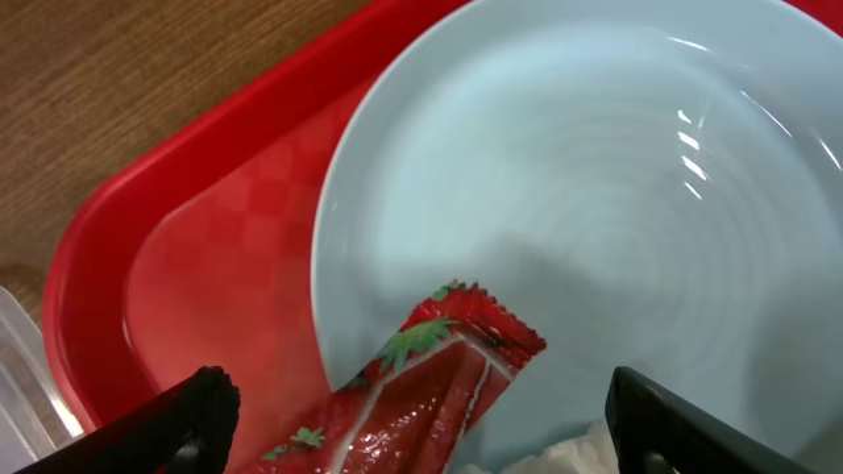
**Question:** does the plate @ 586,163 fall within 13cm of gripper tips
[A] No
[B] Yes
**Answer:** B

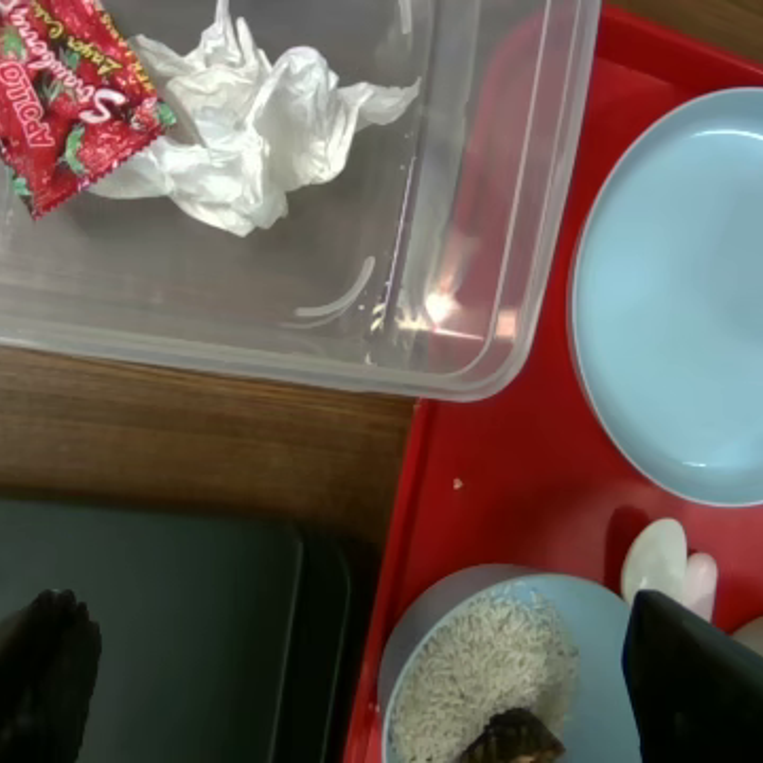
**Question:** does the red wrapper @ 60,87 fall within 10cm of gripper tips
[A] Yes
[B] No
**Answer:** B

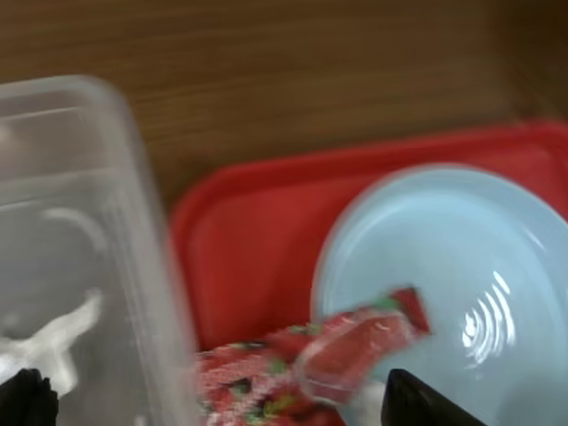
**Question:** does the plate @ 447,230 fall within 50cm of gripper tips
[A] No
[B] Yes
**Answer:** B

